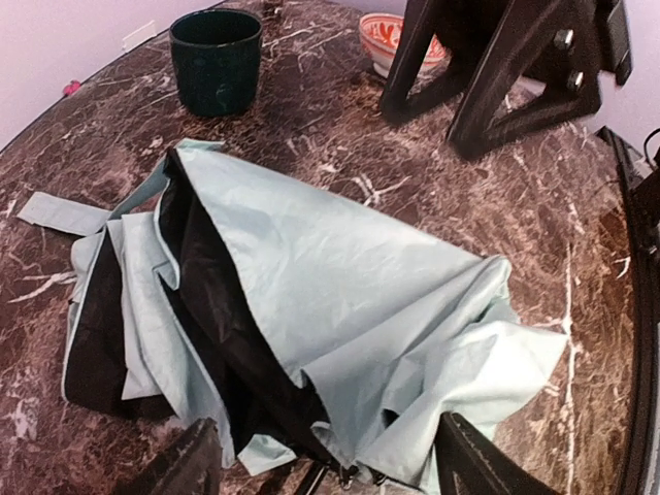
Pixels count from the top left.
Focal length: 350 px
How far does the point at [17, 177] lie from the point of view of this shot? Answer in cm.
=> It's 25.5 cm away.
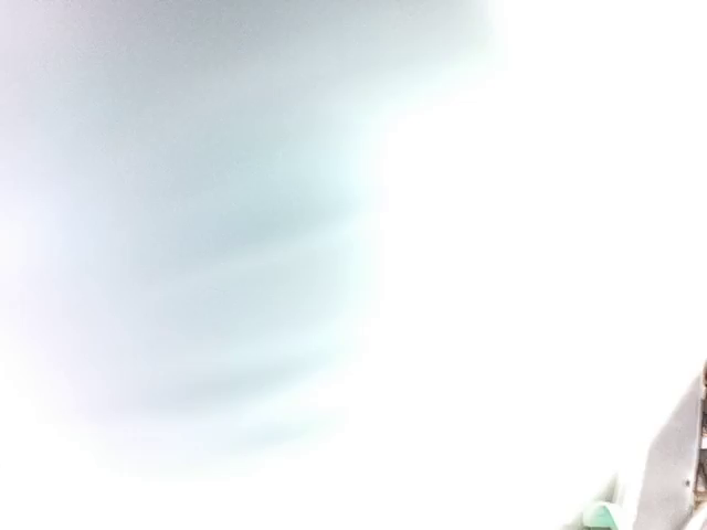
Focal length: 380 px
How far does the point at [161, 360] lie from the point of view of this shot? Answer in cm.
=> It's 13.3 cm away.
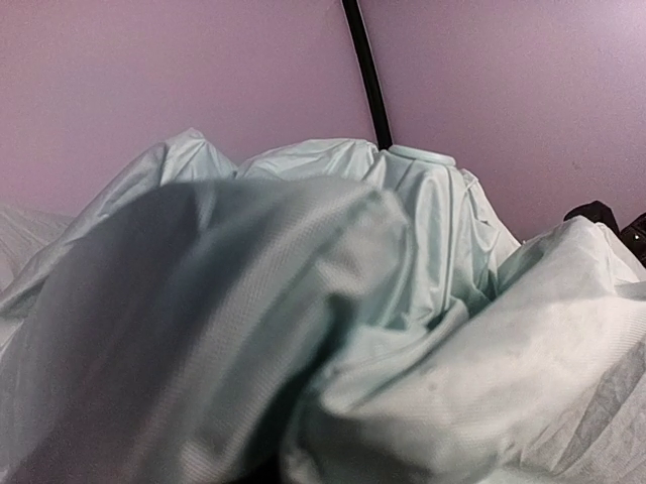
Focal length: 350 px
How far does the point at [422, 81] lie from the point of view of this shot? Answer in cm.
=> It's 79.2 cm away.
